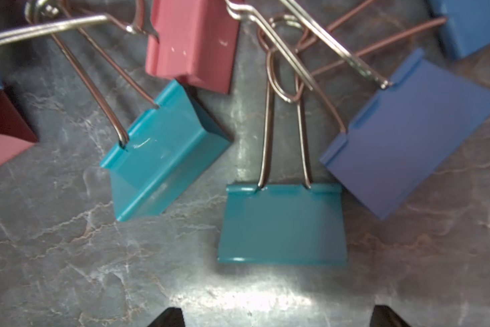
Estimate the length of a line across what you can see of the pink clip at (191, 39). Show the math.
True span ≈ 3.1 cm
Edge pixels: (158, 35), (235, 46)
Span in pixels = √((235 - 158)² + (46 - 35)²) = 78 px
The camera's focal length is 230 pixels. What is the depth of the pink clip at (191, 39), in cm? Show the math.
Distance = focal length · true span / span in pixels = 230 · 3.1 / 78 = 9.1 cm
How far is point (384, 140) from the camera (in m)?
0.080
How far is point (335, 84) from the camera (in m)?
0.097
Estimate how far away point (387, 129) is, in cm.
8.0
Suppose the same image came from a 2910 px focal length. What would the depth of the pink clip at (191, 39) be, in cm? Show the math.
Distance = focal length · true span / span in pixels = 2910 · 3.1 / 78 = 115.7 cm
